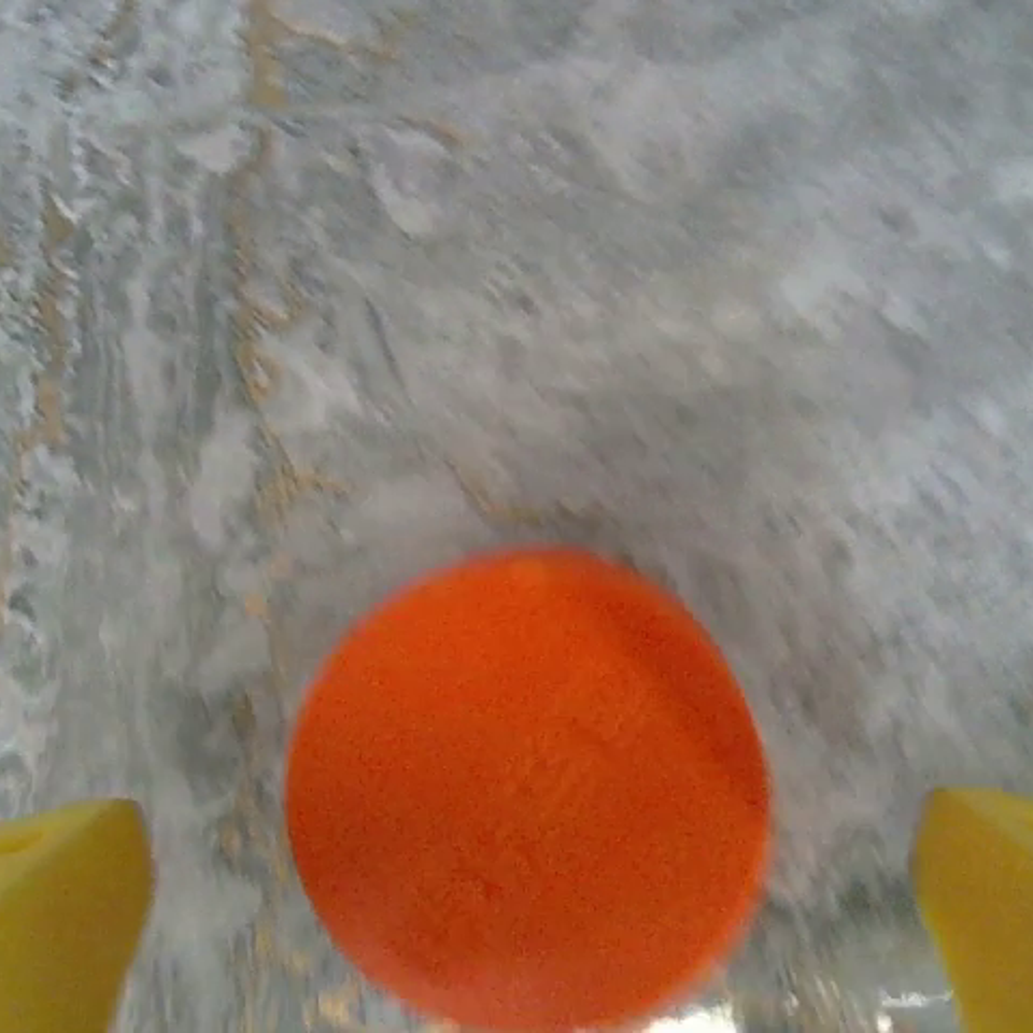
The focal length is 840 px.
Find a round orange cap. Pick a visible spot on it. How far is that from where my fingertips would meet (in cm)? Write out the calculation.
Where the fingertips would meet: at (533, 835), depth ≈ 9.3 cm
Round orange cap: at (528, 786), depth ≈ 8.5 cm
Ahead = object depth − fingertip depth = 8.5 − 9.3 = -0.8 cm
Right of the fingertips ≈ -0.1 cm
Down from the fingertips ≈ -0.8 cm
Total distance = √(ahead² + right² + down²) = √((-0.8)² + (-0.1)² + (-0.8)²) = 1.1 cm
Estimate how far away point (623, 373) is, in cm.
10.1
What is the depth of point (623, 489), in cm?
10.1
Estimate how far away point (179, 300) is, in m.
0.106
